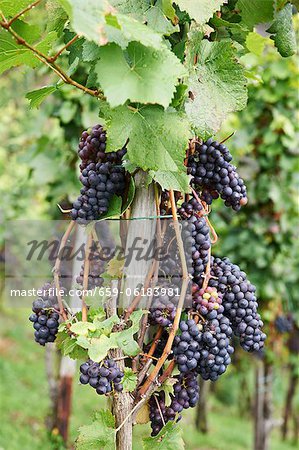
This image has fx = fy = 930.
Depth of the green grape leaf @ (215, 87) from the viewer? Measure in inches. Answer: 51.6 in
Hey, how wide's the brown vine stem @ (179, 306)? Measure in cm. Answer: 0.9 cm
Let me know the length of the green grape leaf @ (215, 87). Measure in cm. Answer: 14.0 cm
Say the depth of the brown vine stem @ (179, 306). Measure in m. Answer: 1.305 m
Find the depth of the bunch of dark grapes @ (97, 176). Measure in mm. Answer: 1341 mm
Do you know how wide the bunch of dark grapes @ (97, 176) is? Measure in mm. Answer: 64 mm
